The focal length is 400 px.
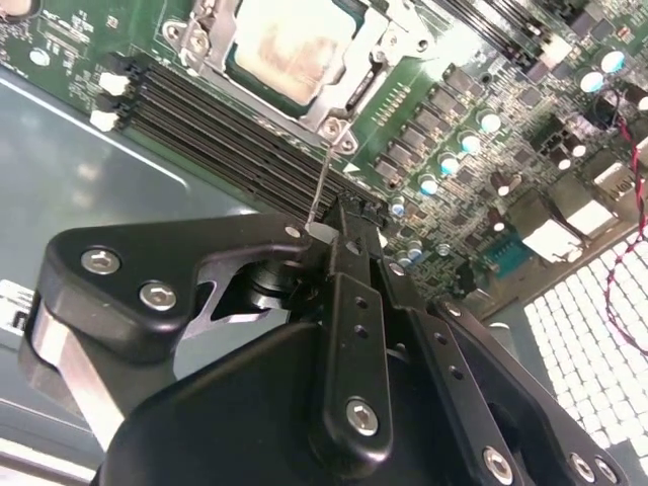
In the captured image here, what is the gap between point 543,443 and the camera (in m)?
0.081

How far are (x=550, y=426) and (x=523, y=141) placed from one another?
0.477 feet

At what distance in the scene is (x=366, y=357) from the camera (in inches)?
2.96

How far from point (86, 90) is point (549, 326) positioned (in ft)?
0.825

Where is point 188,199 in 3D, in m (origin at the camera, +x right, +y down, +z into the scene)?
(-0.070, -0.022, 0.212)

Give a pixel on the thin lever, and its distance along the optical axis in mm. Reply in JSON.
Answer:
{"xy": [322, 175], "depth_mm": 207}

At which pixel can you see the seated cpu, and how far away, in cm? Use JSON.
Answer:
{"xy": [288, 47], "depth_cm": 16.8}

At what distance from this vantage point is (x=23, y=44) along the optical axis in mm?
187

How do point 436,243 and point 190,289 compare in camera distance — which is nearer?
point 190,289

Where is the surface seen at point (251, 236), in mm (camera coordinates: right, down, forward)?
(-17, -1, 100)

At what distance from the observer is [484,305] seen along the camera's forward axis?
0.222 m

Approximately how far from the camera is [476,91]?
17.7cm

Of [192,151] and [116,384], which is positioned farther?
[192,151]

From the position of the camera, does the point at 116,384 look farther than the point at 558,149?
No

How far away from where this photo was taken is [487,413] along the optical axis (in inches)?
2.95

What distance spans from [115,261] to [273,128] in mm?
141

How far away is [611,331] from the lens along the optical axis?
16.0 cm

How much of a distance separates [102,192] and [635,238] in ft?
0.843

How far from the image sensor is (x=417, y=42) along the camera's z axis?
0.168 metres
